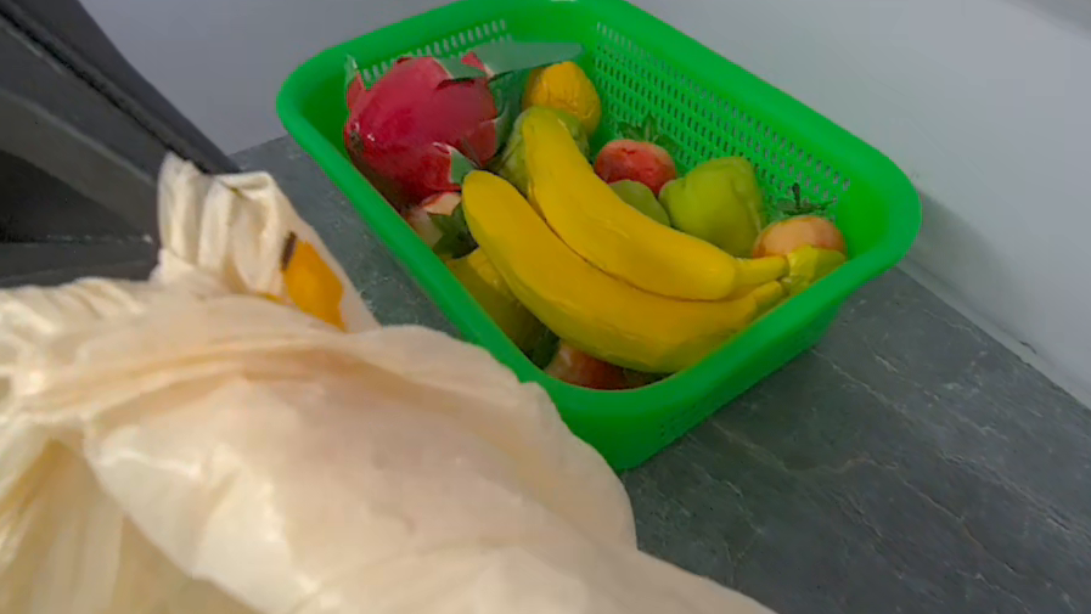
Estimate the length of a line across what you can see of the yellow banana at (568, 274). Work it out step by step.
Physical size ≈ 14.3 cm
Edge pixels: (478, 240), (731, 336)
Apparent size = √((731 - 478)² + (336 - 240)²) = 271 px
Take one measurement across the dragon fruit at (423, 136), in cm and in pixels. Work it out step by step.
Physical size ≈ 8.6 cm
Edge pixels: (413, 58), (431, 195)
Apparent size = √((431 - 413)² + (195 - 58)²) = 138 px
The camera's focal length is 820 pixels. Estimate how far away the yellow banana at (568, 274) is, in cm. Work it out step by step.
Depth = focal length · physical size / apparent size = 820 · 14.3 / 271 = 43.3 cm
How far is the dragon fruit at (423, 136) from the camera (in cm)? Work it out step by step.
Depth = focal length · physical size / apparent size = 820 · 8.6 / 138 = 51.1 cm
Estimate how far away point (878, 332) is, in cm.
52.2
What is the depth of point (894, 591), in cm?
40.7
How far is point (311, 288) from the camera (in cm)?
12.6
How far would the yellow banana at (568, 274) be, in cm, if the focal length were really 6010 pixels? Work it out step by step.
Depth = focal length · physical size / apparent size = 6010 · 14.3 / 271 = 317.1 cm
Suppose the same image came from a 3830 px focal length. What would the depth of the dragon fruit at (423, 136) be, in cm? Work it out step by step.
Depth = focal length · physical size / apparent size = 3830 · 8.6 / 138 = 238.7 cm
